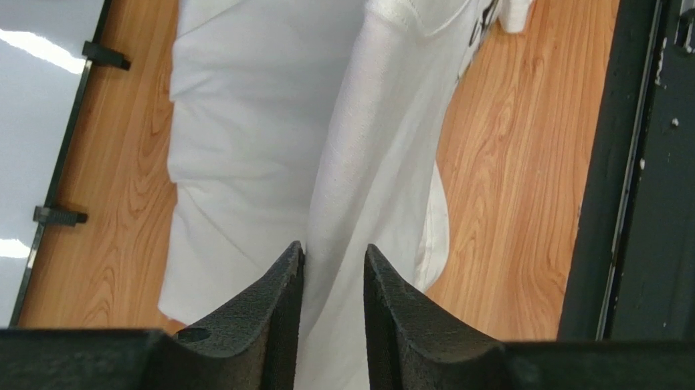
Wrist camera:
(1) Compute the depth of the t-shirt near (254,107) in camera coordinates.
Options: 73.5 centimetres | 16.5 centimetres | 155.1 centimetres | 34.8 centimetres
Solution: 34.8 centimetres
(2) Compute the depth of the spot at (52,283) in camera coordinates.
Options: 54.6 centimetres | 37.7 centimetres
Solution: 37.7 centimetres
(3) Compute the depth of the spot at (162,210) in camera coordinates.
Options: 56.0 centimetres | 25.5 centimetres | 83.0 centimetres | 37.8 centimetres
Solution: 37.8 centimetres
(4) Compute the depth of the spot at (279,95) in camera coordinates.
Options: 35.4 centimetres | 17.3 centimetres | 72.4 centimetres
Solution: 35.4 centimetres
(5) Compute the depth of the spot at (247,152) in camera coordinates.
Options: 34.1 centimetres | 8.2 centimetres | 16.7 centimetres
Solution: 34.1 centimetres
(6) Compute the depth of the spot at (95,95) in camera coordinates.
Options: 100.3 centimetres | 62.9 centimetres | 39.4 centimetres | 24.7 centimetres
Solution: 39.4 centimetres
